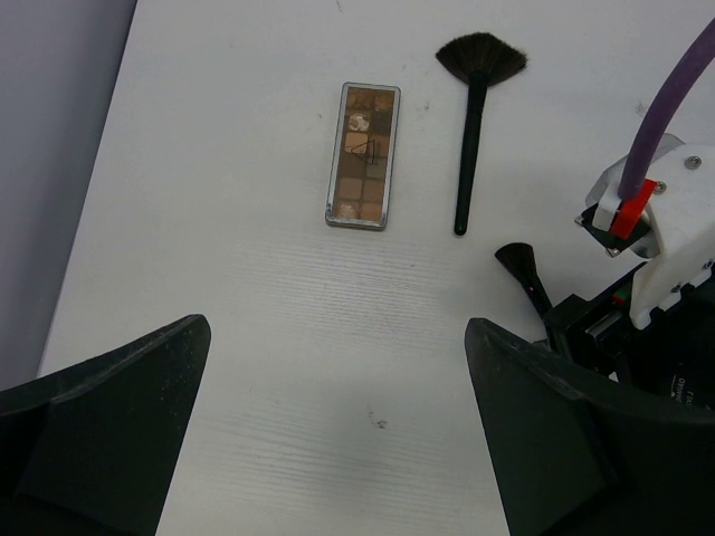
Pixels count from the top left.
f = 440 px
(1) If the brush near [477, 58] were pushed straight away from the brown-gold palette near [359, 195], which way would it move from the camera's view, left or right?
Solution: Right.
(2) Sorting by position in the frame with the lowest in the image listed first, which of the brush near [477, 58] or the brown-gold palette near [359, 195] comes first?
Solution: The brown-gold palette.
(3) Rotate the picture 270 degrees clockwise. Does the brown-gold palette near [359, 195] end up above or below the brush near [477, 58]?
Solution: Below.
